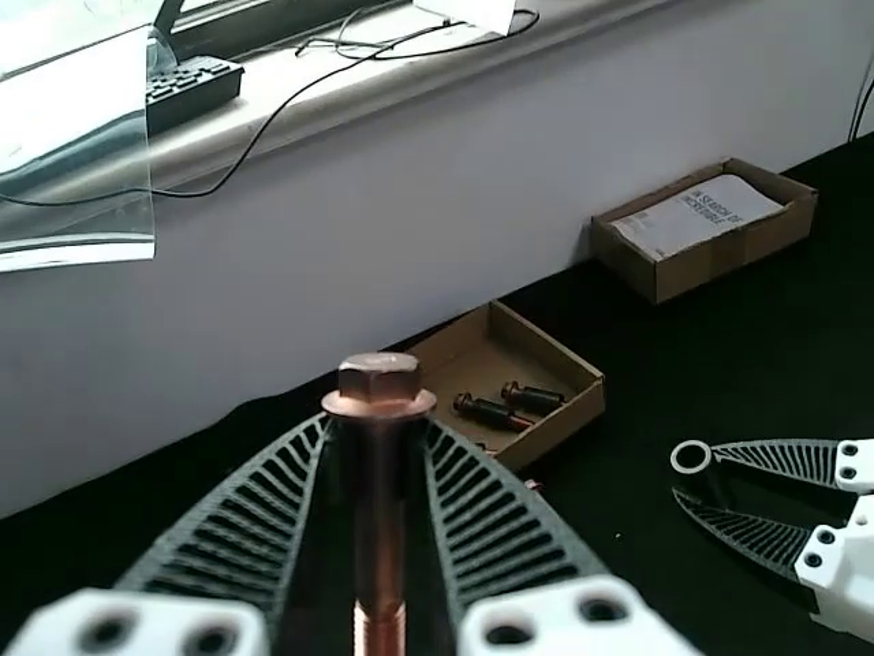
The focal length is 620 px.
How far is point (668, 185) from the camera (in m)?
0.641
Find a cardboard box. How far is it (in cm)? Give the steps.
Location: (663, 279)
Edge pixels: (610, 267), (799, 183)
Size in pixels = √((799 − 610)² + (267 − 183)²) = 207 px
Physical size ≈ 19.7 cm
Depth = focal length × physical size / size in pixels = 620 × 19.7 / 207 = 59.0 cm
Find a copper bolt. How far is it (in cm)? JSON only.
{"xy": [380, 397], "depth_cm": 11.9}
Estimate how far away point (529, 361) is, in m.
0.571
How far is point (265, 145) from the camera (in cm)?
46.2
